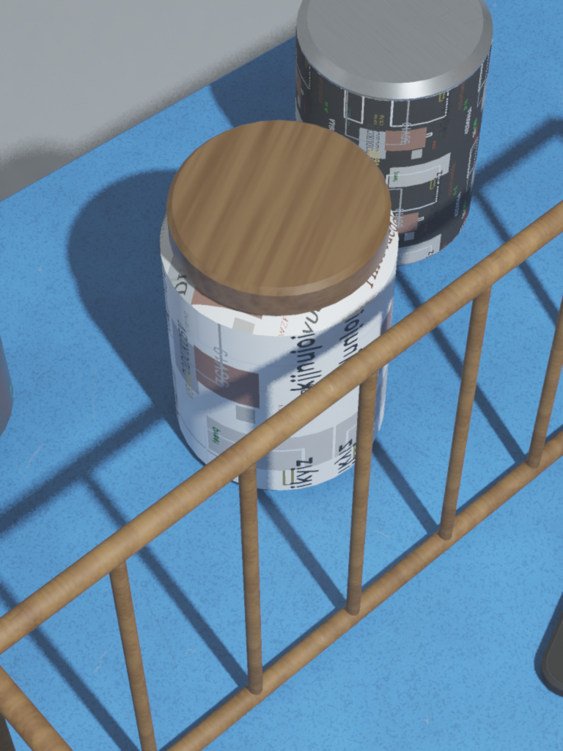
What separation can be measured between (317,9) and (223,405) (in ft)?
0.511

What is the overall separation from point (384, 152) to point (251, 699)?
210mm

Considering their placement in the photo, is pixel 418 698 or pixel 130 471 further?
pixel 130 471

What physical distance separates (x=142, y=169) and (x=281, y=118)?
0.066m

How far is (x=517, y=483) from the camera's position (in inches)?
26.55

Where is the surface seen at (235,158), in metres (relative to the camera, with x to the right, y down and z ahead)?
(-0.016, -0.074, 0.606)

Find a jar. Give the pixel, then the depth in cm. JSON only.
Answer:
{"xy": [276, 289], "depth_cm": 57.6}

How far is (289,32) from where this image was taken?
1725 mm

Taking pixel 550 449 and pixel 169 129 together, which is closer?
pixel 550 449

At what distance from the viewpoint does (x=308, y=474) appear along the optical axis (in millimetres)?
669

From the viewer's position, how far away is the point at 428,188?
698 millimetres

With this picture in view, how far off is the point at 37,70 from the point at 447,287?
4.068 ft

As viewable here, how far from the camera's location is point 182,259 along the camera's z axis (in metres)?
0.589

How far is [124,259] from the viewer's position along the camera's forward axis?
2.440 ft

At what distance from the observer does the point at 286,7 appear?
1743mm

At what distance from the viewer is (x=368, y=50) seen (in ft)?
2.160

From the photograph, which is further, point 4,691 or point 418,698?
point 418,698

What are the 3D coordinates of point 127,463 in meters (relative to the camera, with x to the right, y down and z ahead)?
(-0.060, 0.034, 0.689)
